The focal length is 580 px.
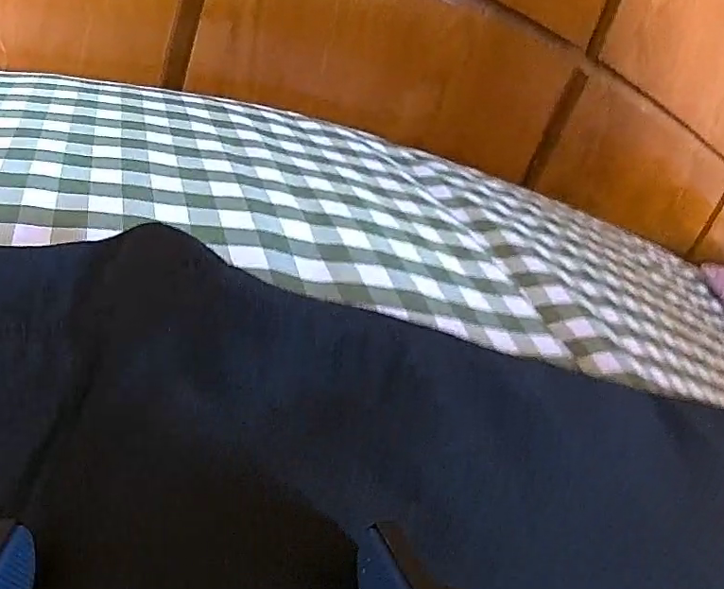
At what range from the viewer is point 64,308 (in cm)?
14.4

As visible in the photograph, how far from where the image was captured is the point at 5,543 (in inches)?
3.15

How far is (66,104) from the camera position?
0.32 meters

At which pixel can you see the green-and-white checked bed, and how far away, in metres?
[19,164], 0.243 metres

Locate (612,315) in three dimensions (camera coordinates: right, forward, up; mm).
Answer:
(180, 385, -9)

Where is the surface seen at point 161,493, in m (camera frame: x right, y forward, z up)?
(-0.044, 0.119, -0.044)

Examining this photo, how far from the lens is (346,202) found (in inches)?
13.18

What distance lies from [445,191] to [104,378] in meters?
0.34

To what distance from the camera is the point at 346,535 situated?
0.13 metres

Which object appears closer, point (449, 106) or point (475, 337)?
point (475, 337)

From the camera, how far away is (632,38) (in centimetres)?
55.4

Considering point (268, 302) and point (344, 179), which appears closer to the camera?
point (268, 302)

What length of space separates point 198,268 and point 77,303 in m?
0.04

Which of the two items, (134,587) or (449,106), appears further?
(449,106)

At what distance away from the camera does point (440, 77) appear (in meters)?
0.52

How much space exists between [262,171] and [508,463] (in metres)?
0.22

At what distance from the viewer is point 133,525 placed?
0.360 ft

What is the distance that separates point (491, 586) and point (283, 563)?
0.201ft
